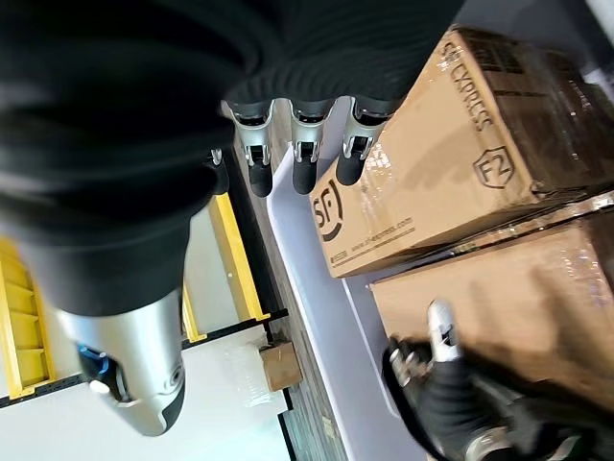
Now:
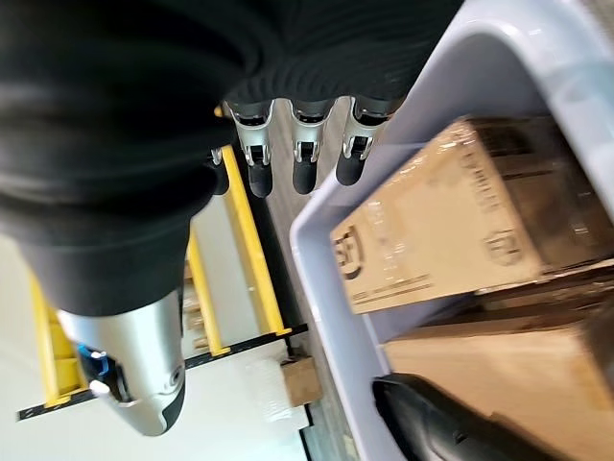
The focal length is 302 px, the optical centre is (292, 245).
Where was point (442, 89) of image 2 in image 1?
out of view
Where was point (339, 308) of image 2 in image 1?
[317, 273]
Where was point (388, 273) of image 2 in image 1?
[368, 225]
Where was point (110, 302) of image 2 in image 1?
on the gripper
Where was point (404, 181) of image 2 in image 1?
hidden
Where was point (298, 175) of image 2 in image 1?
on the gripper
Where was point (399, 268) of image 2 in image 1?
[380, 217]
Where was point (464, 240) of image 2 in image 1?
[451, 170]
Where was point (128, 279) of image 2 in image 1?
on the gripper
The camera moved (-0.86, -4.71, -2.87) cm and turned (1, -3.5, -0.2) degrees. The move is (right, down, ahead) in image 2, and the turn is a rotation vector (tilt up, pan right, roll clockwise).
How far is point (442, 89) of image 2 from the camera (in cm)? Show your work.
Match in image 1: out of view, so can't triangulate
Estimated depth ≈ 21.3 cm
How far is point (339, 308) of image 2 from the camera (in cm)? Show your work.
Match in image 1: (317, 273)
Lens distortion: small
With the camera's turn undone = (317, 273) rotated by (-1, 3.5, 0.2) degrees = (336, 279)
Parallax in y = 279 − 308 = -29 px
Pixels from centre = 279 − 245 = 34 px
Depth = (focal length × move down − pixels from centre × move ahead) / parallax = (302 × (-4.71) − 34 × (-2.87)) / (-29) = (-1422.42 − (-97.58)) / (-29) = -1324.84 / (-29) = 45.7 cm
